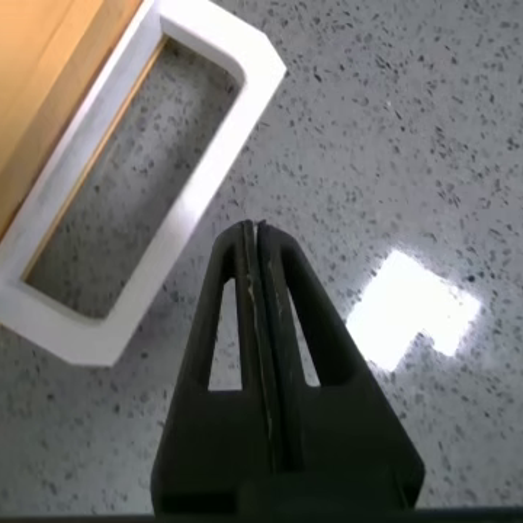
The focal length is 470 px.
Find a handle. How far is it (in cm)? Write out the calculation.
Position in the image: (86, 340)
Opposite edges: (59, 144), (195, 224)
Size in the image = sqrt((195 - 59)^2 + (224 - 144)^2) = 158 px
Real size: about 5.6 cm
Depth = focal length * real size / size in the image = 470 * 5.6 / 158 = 16.7 cm
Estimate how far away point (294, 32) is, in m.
0.221
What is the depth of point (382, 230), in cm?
22.2
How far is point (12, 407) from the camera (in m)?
0.219
